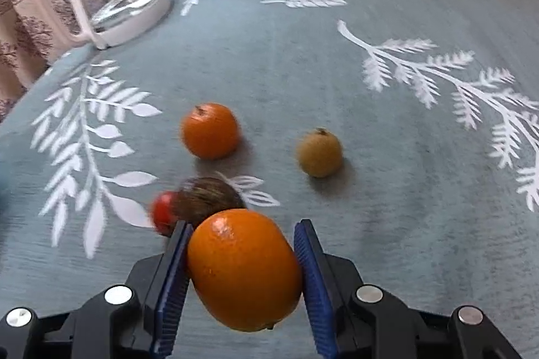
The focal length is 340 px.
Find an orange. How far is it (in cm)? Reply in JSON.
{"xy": [242, 263], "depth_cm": 9.3}
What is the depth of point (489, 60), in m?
0.219
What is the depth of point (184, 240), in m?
0.105
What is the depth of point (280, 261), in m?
0.096
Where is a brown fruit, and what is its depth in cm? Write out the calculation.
Position in the image: (198, 198)
Edge pixels: (172, 211), (232, 187)
Apparent size = √((232 - 172)² + (211 - 187)²) = 65 px
True size ≈ 3.6 cm
Depth = focal length × true size / apparent size = 340 × 3.6 / 65 = 18.8 cm
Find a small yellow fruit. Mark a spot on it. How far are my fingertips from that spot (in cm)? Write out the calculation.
Where the fingertips would meet: pixel (247, 236), depth ≈ 12.9 cm
Small yellow fruit: pixel (319, 150), depth ≈ 19.3 cm
Ahead = object depth - fingertip depth = 19.3 - 12.9 = 6.4 cm
Right of the fingertips ≈ 4.2 cm
Down from the fingertips ≈ -3.2 cm
Distance = √(ahead² + right² + down²) = √(6.4² + 4.2² + (-3.2)²) = 8.3 cm
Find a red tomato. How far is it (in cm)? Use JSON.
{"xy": [161, 211], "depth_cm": 19.3}
